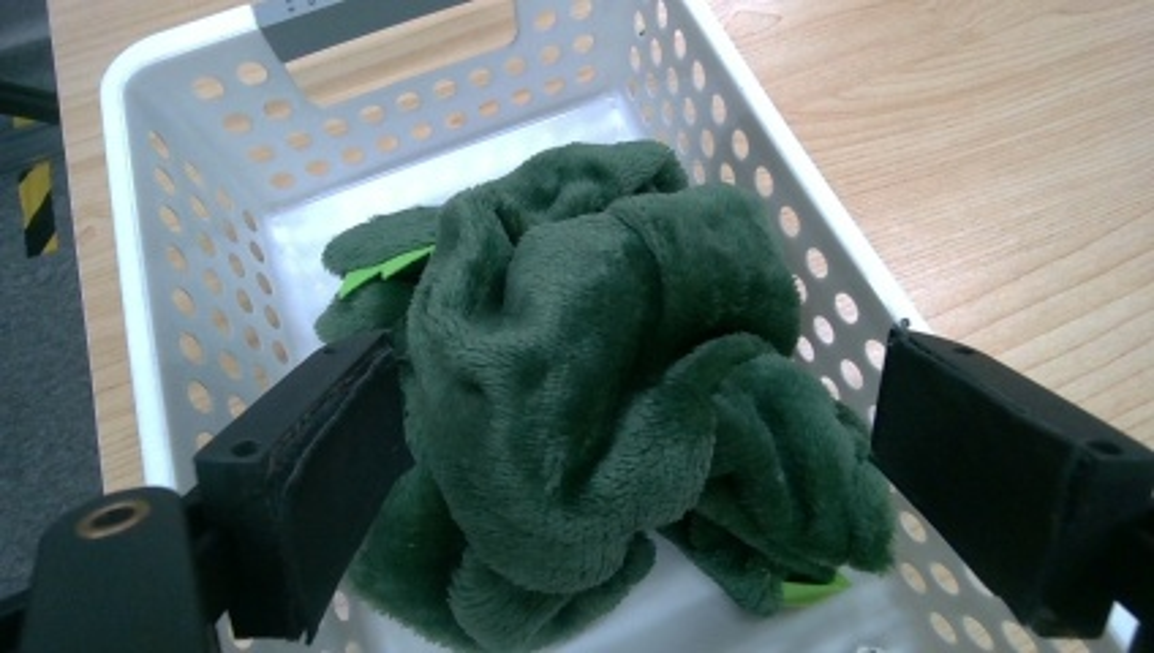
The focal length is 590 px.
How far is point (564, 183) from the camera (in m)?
0.163
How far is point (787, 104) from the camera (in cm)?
25.1
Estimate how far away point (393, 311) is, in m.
0.173
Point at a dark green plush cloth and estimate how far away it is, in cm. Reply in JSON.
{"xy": [621, 417], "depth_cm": 11.5}
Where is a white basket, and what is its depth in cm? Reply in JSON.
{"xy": [251, 170], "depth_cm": 21.4}
